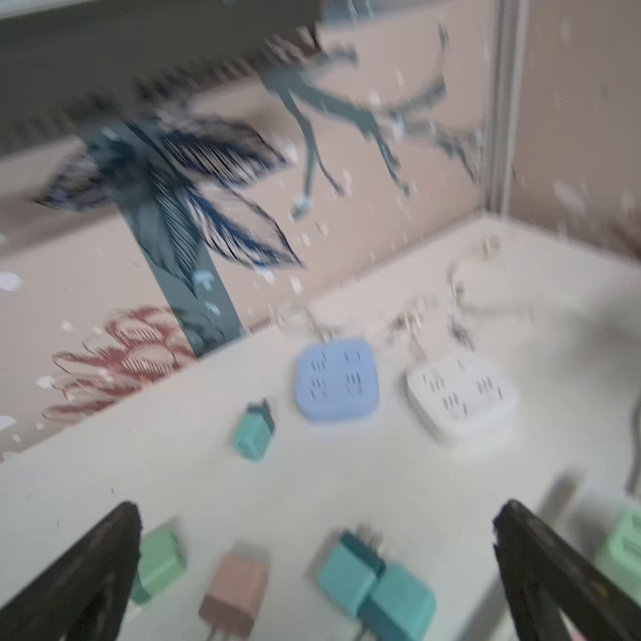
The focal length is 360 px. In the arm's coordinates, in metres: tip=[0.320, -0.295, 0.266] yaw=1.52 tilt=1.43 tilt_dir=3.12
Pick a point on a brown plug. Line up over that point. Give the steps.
Brown plug: at (235, 596)
Going straight down, the gripper lands: below the image
Offset right in the image: about -0.112 m
Offset up in the image: about 0.069 m
Image right, in the arm's axes = (cos(yaw), sin(yaw)) = (cos(1.52), sin(1.52)) = (0.051, 0.999)
Image up, in the arm's axes = (-sin(yaw), cos(yaw)) = (-0.999, 0.051)
Move = offset right * image right + offset up * image up = -0.112 * (0.051, 0.999) + 0.069 * (-0.999, 0.051) = (-0.075, -0.108) m
Goal = tip + move = (0.320, -0.295) + (-0.075, -0.108) = (0.245, -0.403) m
Length of the move = sqrt((-0.075)^2 + (-0.108)^2) = 0.131 m
Already lined up (within 0.02 m)? 0.131 >= 0.02, so no
